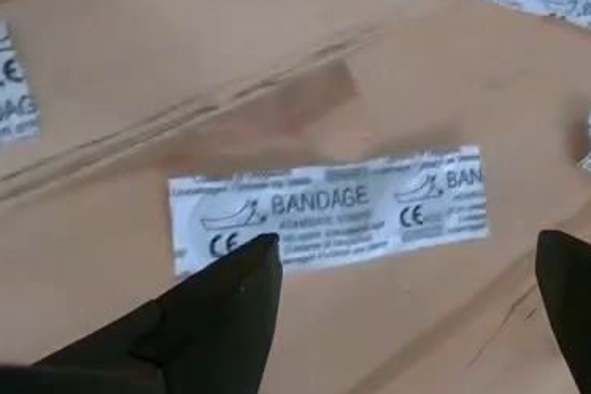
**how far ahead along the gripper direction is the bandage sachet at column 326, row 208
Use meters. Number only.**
0.031

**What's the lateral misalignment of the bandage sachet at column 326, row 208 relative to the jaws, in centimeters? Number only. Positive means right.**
-2.2

